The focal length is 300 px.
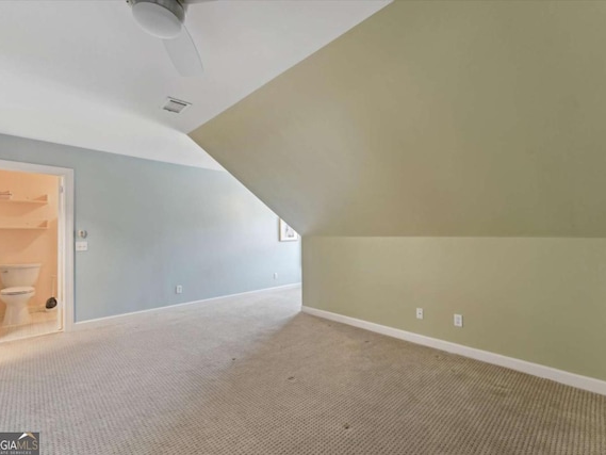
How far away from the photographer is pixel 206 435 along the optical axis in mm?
1817

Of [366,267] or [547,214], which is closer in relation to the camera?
[547,214]

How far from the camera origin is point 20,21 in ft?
5.80

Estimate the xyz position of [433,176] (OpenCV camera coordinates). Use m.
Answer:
(1.14, -0.44, 2.53)

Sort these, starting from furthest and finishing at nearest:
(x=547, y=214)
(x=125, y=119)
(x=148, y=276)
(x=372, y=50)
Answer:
(x=148, y=276), (x=125, y=119), (x=547, y=214), (x=372, y=50)

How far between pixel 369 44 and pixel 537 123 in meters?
1.16

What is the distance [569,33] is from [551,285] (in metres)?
1.92

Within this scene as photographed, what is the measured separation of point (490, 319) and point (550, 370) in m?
0.55

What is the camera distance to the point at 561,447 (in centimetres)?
163

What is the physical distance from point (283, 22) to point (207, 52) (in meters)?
0.60

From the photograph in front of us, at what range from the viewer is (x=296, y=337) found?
11.6ft

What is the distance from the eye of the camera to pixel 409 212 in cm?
304

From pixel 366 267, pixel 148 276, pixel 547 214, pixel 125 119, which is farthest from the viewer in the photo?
pixel 148 276

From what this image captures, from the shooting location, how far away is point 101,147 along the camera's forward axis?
406 centimetres

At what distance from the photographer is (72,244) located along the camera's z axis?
3897 mm

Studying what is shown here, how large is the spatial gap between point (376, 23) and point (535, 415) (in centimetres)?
269

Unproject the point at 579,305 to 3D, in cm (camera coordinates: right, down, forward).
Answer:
(221, 62, 229)

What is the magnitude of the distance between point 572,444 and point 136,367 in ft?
10.9

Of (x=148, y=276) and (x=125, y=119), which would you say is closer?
(x=125, y=119)

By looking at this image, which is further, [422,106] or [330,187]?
[330,187]

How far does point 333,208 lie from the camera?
11.9 feet

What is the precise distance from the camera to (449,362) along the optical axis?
2.74 meters

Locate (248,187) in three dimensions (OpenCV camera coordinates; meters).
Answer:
(-0.75, -0.57, 4.16)
